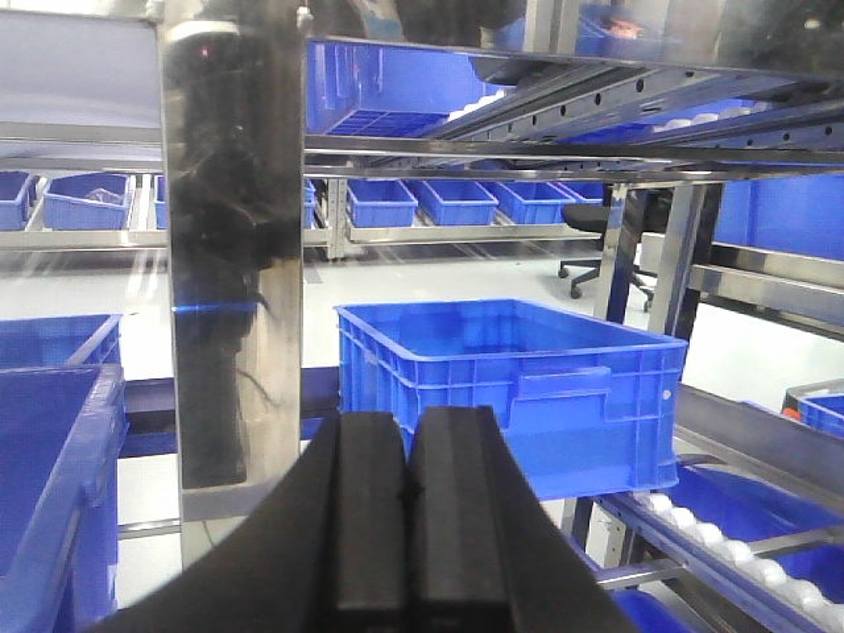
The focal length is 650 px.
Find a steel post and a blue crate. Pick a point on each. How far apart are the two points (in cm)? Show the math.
Steel post: pixel (230, 249), depth ≈ 19.2 cm
Blue crate: pixel (514, 383), depth ≈ 65.3 cm
Difference across the image ≈ 19.3 cm
Depth difference = 65.3 − 19.2 = 46.1 cm
Distance = √(difference across the image² + depth difference²) = √(19.3² + 46.1²) = 50.0 cm
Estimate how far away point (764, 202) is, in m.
1.08
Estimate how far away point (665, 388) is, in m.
0.71
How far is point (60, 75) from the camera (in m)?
0.29
